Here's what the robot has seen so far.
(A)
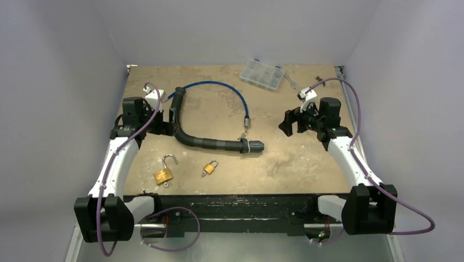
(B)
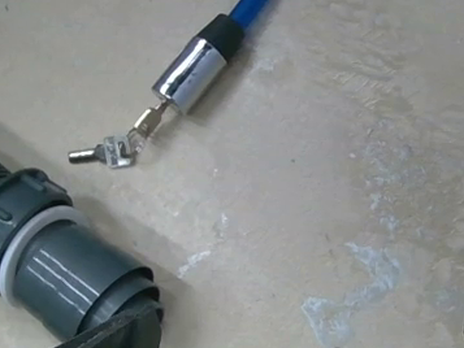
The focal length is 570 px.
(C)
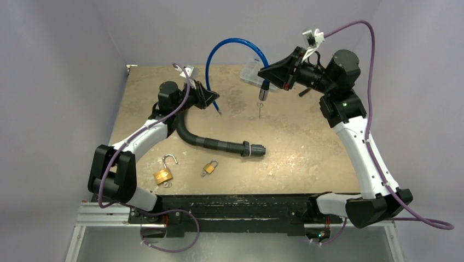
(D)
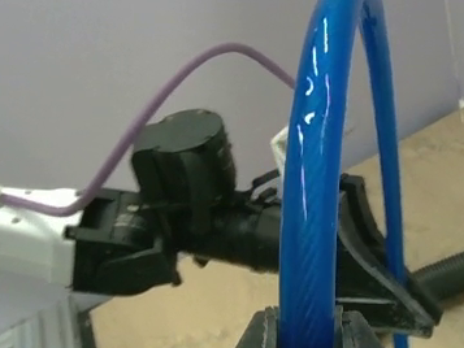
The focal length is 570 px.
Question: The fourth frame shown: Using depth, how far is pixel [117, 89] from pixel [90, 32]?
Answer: about 8.4 centimeters

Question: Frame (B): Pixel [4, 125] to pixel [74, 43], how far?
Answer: about 6.7 centimeters

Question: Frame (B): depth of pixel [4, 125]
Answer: about 37.8 centimeters

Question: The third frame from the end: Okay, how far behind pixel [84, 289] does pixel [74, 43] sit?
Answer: about 10.4 centimeters

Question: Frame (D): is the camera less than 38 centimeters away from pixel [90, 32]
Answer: no

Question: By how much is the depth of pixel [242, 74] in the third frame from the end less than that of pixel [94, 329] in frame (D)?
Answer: 52.7 centimeters

